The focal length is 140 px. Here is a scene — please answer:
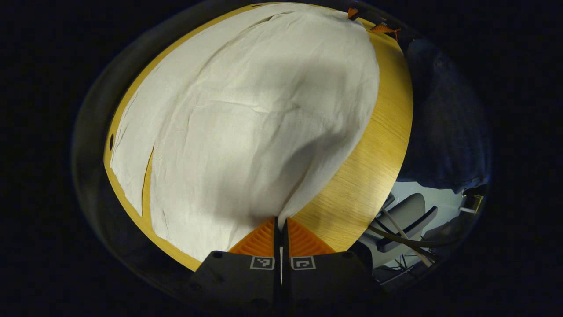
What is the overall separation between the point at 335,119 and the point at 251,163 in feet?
0.34

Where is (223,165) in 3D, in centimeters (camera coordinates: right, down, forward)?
(-6.6, 0.5, 14.8)

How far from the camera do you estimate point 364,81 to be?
0.422ft

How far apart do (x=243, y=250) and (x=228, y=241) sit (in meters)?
0.10

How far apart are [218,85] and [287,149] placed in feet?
0.44

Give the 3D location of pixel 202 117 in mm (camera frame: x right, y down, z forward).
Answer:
(-101, -63, 150)

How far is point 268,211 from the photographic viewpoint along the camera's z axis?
0.14 metres

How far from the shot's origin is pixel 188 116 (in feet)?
0.50

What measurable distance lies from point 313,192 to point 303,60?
7.18 inches

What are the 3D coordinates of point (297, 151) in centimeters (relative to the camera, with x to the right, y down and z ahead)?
(1.6, -1.1, 13.9)

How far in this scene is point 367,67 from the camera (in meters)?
0.12

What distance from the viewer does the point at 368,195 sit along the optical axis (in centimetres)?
13.4

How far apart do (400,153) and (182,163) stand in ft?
0.91

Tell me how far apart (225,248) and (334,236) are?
0.495ft

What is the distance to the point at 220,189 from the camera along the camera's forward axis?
0.15 meters

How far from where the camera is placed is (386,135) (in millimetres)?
128

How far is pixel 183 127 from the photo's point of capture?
15.3 centimetres

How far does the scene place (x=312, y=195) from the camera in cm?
13.8
